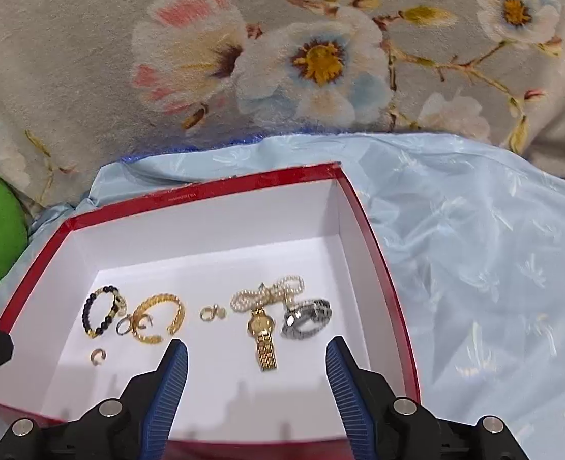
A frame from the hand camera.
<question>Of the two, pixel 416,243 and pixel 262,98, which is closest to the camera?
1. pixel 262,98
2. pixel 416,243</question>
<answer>2. pixel 416,243</answer>
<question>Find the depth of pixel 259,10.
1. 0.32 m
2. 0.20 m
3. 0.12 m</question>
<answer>1. 0.32 m</answer>
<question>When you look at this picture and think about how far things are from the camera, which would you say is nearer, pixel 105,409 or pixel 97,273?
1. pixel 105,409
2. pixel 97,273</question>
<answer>1. pixel 105,409</answer>
